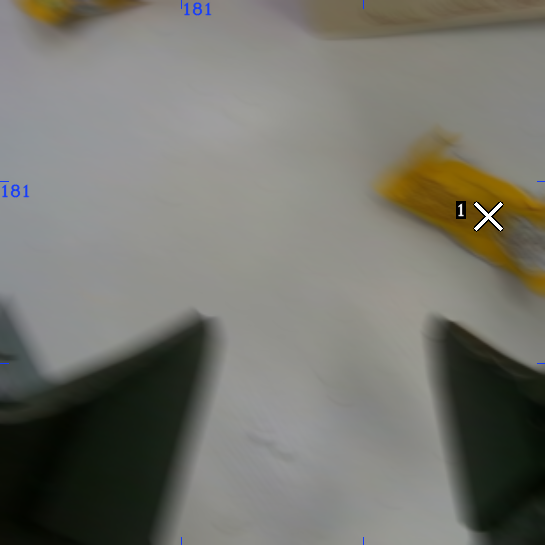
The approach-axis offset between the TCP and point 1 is 12.2 centimeters.
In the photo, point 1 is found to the right of the gripper.
